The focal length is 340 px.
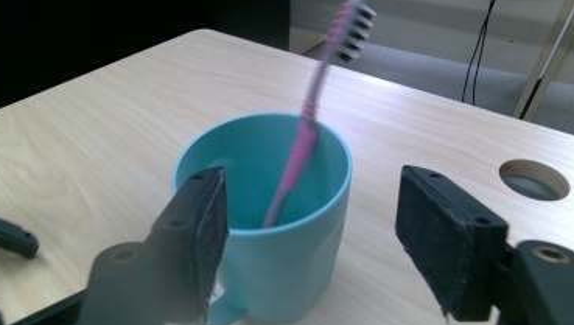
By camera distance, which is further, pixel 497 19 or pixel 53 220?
pixel 497 19

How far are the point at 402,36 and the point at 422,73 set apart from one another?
42.9cm

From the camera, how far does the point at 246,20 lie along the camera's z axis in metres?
1.224

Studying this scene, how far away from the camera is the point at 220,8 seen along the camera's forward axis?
1.134 metres

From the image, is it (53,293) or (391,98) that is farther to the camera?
(391,98)

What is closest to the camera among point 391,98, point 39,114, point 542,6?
point 391,98

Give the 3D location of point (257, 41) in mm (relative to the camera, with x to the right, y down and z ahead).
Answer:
(-114, -465, 1306)

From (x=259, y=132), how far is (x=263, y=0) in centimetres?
118.0

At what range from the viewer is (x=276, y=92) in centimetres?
41.9

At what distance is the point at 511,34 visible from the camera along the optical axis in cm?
118.8

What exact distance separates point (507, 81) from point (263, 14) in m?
1.205

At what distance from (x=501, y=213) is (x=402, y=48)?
4.420 feet

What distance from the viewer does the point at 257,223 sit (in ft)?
0.784

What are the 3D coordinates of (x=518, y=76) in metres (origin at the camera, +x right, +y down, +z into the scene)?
(1.132, -0.418, 1.668)

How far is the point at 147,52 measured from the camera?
1.794ft

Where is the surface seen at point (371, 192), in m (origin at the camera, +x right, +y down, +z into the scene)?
(0.070, 0.025, 0.282)

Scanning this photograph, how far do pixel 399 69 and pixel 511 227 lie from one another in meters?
1.738

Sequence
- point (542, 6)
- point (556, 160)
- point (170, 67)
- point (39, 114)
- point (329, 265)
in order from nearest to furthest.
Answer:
1. point (329, 265)
2. point (556, 160)
3. point (39, 114)
4. point (170, 67)
5. point (542, 6)

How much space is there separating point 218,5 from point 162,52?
0.683 metres

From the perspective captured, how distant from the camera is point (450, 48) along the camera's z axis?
133.6 cm

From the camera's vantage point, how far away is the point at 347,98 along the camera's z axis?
1.302 feet

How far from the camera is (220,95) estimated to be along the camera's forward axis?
424mm

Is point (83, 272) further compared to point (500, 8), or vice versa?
point (500, 8)
